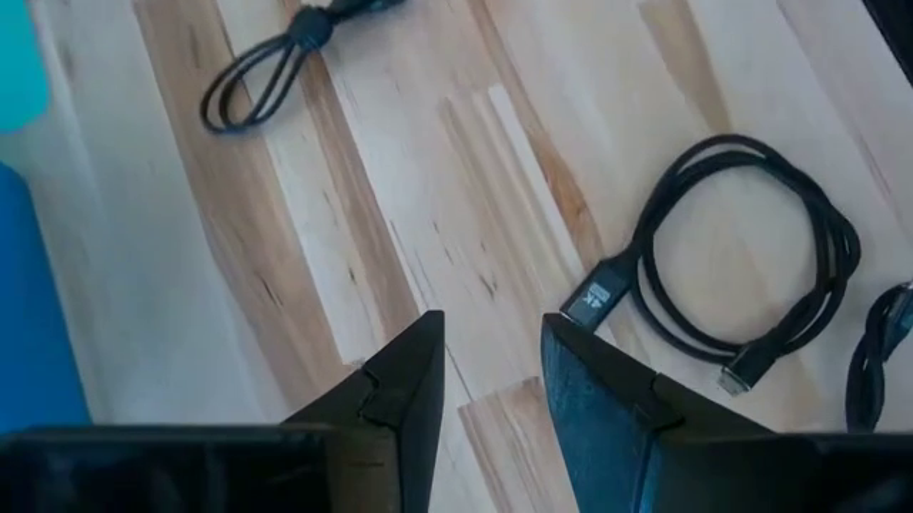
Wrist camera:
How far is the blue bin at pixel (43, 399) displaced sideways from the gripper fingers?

190 mm to the left.

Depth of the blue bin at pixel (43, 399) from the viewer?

Around 197 mm.

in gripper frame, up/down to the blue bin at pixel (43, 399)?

68 mm down.

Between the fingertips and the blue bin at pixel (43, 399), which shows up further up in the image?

The fingertips.

